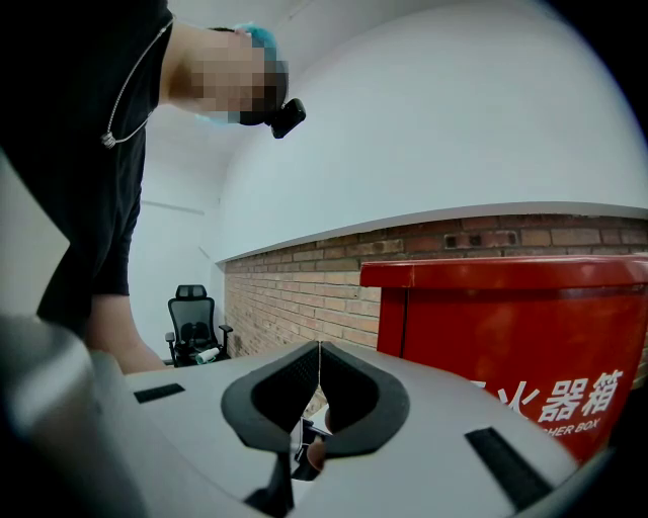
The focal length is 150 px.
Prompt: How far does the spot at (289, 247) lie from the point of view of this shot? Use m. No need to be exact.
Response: Roughly 0.91 m.

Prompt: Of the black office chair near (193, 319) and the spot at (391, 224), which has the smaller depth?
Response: The spot at (391, 224).

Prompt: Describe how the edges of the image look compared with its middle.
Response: The corners are dark and the view is curved by a wide-angle lens, while the middle is brightly lit.

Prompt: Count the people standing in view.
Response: One person

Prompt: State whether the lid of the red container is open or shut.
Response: The red container's lid is shut.

